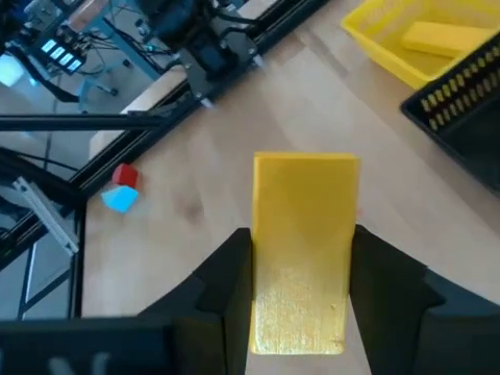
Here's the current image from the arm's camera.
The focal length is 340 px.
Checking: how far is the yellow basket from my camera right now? About 38.3 centimeters
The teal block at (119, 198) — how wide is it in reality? About 4.1 centimeters
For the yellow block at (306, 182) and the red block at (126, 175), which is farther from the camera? The red block
